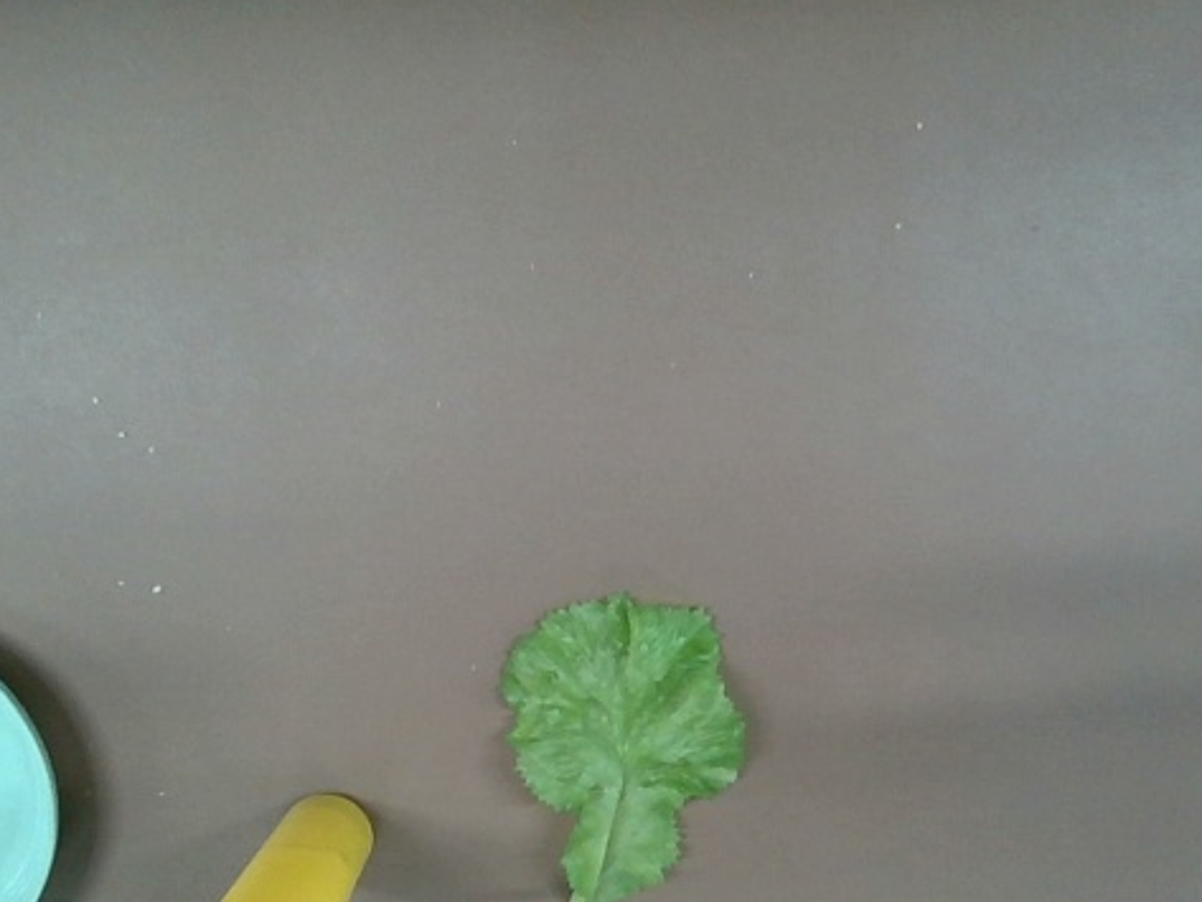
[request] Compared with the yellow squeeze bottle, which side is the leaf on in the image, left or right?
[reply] right
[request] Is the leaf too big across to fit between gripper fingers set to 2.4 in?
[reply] yep
